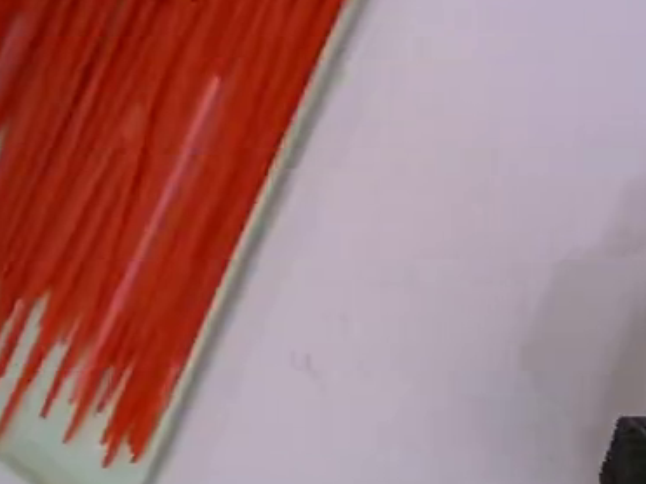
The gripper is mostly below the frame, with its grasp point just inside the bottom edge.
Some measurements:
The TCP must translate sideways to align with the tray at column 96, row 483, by 9 centimeters left.
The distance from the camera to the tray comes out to 35 centimeters.
